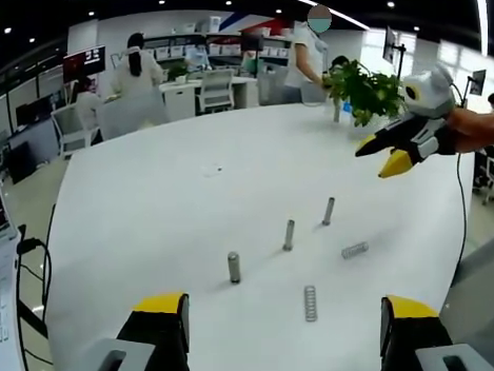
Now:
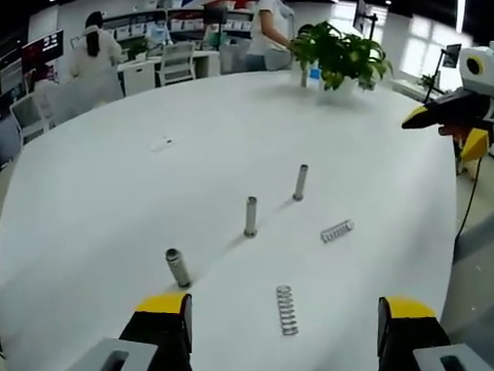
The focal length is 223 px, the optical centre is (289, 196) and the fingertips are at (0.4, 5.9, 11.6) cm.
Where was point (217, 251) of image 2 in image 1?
[260, 259]
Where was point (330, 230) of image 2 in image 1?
[349, 249]
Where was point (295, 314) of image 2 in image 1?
[317, 310]
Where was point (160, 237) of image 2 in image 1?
[211, 247]
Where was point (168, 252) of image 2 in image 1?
[229, 253]
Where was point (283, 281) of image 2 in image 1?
[310, 283]
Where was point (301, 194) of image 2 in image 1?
[329, 220]
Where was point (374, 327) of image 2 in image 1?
[377, 325]
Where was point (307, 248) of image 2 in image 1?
[331, 262]
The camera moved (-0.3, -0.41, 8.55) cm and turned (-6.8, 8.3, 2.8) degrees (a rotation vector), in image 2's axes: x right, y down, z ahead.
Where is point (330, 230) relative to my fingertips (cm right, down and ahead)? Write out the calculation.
In image 1: (349, 249)
Lens distortion: too large to triangulate
Depth by eye ≈ 28.9 cm
Right of the camera = (x − centre x) × depth / focal length = (330 − 289) × 28.9 / 223 = 5.3 cm
Down from the camera = (y − centre y) × depth / focal length = (230 − 196) × 28.9 / 223 = 4.4 cm
From the fingertips = (right, down, depth) − fingertips = (5.3, 4.4, 28.9) − (0.4, 5.9, 11.6) = (4.9, -1.5, 17.3) cm
Between the fingers? no
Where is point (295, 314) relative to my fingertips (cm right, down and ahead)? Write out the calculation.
In image 1: (317, 310)
Lens distortion: large, but it has little effect on this depth
With the camera's turn undone = (317, 310) rotated by (6.8, -8.3, -2.8) degrees = (289, 277)
Parallax in y = 277 − 314 = -37 px
Pixels from centre = 277 − 196 = 81 px
Depth = (focal length × move down − pixels from centre × move ahead) / parallax = (223 × (-0.41) − 81 × 8.55) / (-37) = (-91.43 − 692.55) / (-37) = -783.98 / (-37) = 21.2 cm
Right of the camera ≈ 0.6 cm
Down from the camera ≈ 12.4 cm
From the fingertips = (right, down, depth) − fingertips = (0.6, 12.4, 21.2) − (0.4, 5.9, 11.6) = (0.2, 6.5, 9.6) cm
Between the fingers? no
